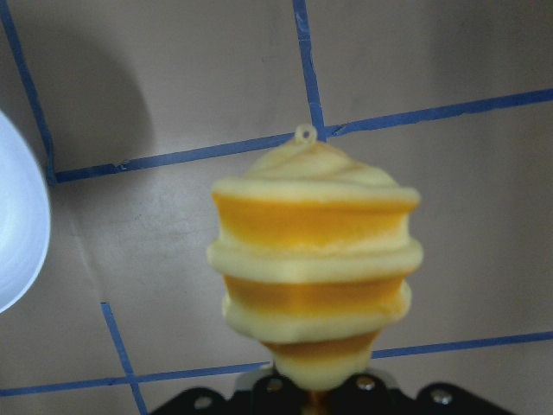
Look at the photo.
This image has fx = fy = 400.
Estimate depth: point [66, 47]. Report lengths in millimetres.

Close to 338 mm.

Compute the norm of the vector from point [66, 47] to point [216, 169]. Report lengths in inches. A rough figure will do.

About 6 in apart.

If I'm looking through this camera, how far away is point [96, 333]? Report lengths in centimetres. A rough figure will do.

I'd estimate 44 cm.

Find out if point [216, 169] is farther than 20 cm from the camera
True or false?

True

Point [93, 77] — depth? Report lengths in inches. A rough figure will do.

Somewhere near 14 in.

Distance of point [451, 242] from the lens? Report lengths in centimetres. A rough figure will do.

Close to 38 cm.

